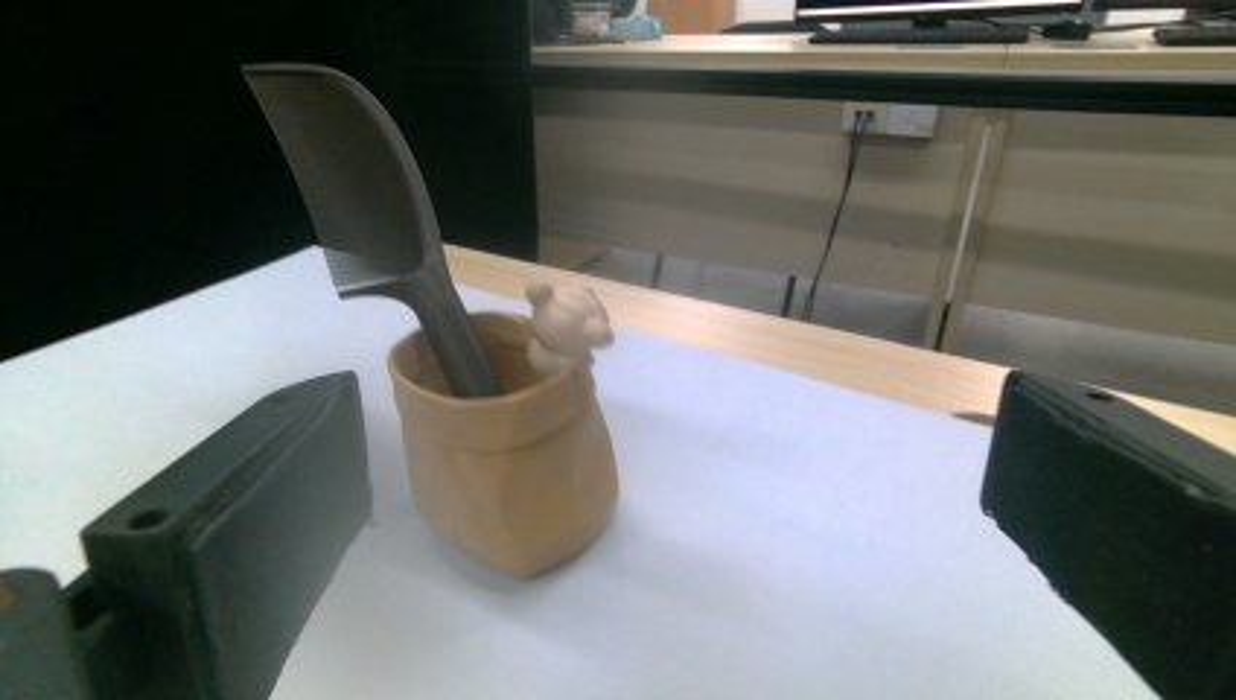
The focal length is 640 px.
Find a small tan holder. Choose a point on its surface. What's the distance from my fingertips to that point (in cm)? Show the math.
Where the fingertips would meet: at (667, 385), depth ~ 11.2 cm
Small tan holder: at (511, 473), depth ~ 21.7 cm
Ahead = object depth - fingertip depth = 21.7 - 11.2 = 10.5 cm
Right of the fingertips ~ -4.5 cm
Down from the fingertips ~ 3.6 cm
Total distance = sqrt(ahead**2 + right**2 + down**2) = sqrt(10.5**2 + (-4.5)**2 + 3.6**2) = 12.0 cm
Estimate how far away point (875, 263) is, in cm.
136.5
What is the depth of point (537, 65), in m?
1.250
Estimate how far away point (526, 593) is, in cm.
23.4
